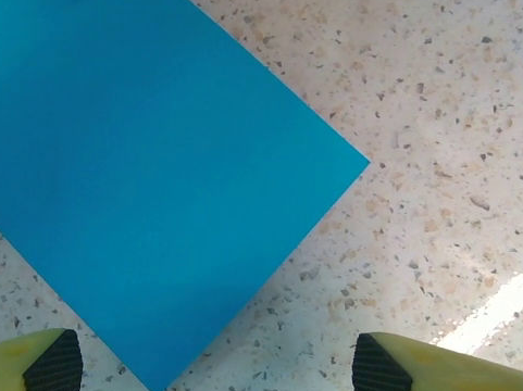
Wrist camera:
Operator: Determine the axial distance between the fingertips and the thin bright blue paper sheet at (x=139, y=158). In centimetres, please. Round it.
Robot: 6 centimetres in the pointing direction.
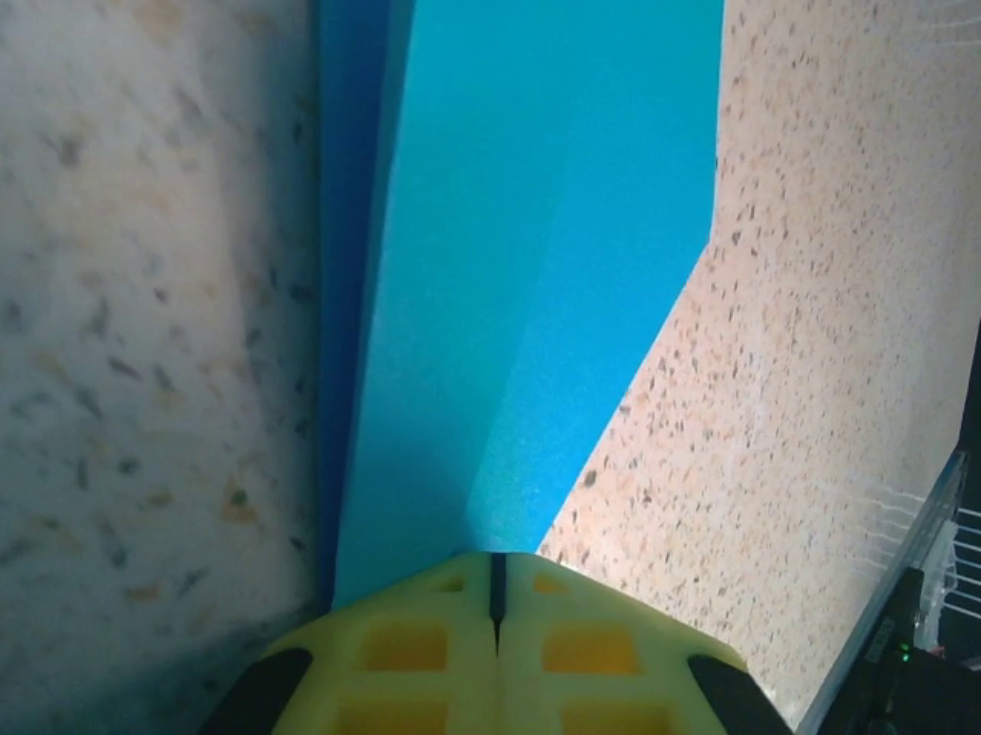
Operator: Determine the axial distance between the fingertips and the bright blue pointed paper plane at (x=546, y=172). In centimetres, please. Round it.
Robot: 2 centimetres in the pointing direction.
